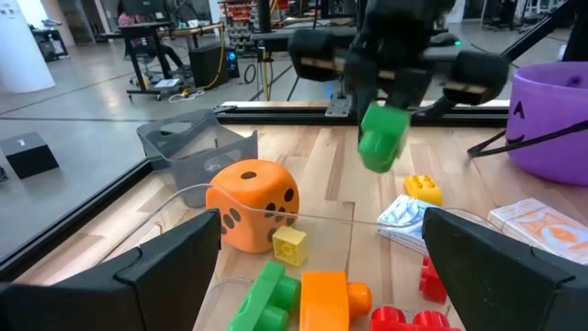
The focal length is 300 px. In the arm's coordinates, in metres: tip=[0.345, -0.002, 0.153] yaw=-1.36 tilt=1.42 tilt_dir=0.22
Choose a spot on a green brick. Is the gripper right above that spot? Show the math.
Green brick: at (381, 139)
Going straight down, the gripper lands: below the picture
Gap right in the picture ≈ 0.053 m
Gap up in the picture ≈ 0.126 m
Picture right, in the arm's axes = (cos(yaw), sin(yaw)) = (cos(-1.36), sin(-1.36)) = (0.209, -0.978)
Picture up, in the arm's axes = (-sin(yaw), cos(yaw)) = (0.978, 0.209)
Move = gap right * picture right + gap up * picture up = 0.053 * (0.209, -0.978) + 0.126 * (0.978, 0.209) = (0.134, -0.025) m
Target = tip + move = (0.345, -0.002) + (0.134, -0.025) = (0.479, -0.027) m
Length of the move = sqrt(0.134^2 + (-0.025)^2) = 0.136 m
Lined up (within 0.02 m)? 0.136 >= 0.02, so no
